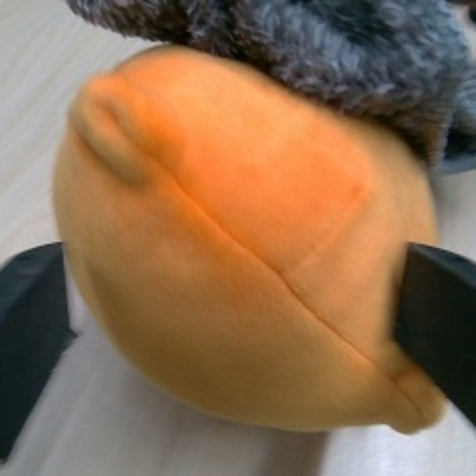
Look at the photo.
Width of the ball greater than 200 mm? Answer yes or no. no
